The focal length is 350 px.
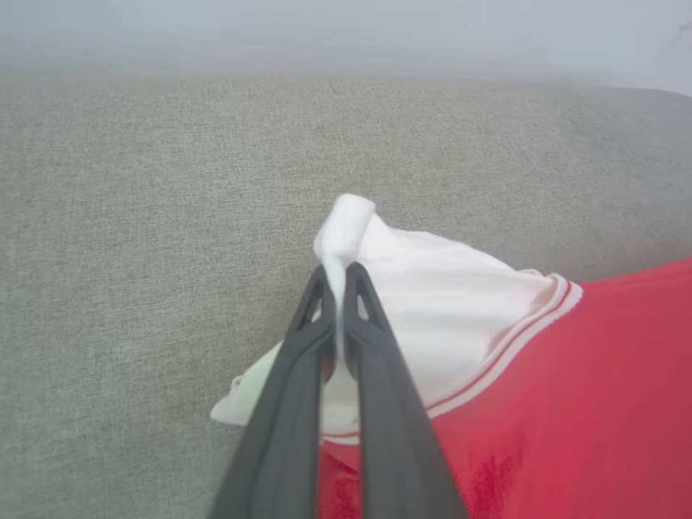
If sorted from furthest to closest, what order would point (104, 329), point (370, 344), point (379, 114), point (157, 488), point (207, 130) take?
point (379, 114)
point (207, 130)
point (104, 329)
point (157, 488)
point (370, 344)

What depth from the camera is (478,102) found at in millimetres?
342

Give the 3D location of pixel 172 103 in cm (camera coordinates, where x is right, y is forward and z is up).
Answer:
(-13.5, 27.3, 12.2)

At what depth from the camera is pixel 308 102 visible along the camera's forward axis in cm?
29.9

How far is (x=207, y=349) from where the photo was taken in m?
0.20

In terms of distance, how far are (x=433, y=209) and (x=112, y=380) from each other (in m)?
0.23

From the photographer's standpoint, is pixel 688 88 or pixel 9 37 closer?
pixel 9 37

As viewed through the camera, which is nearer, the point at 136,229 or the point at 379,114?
the point at 136,229

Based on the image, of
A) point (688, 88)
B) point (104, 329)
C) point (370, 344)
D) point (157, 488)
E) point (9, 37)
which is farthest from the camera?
point (688, 88)

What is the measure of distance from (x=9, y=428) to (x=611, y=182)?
1.533 feet

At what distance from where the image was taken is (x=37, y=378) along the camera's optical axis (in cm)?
17.7

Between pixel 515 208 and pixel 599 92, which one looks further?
pixel 599 92

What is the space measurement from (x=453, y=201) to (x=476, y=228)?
27 millimetres

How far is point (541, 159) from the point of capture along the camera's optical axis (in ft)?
1.04

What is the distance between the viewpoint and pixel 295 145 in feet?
0.89

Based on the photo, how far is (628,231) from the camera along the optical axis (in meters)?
0.30

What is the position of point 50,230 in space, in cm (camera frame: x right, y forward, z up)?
(-17.5, 20.9, 1.7)

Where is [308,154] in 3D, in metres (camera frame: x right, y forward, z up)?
(-0.028, 0.270, 0.081)

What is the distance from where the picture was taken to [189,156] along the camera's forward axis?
0.25 m

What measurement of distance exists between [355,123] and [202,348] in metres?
0.21

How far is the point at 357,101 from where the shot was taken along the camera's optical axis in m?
0.31

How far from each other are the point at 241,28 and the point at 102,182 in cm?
28.9

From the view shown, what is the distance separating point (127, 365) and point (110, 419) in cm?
2.6
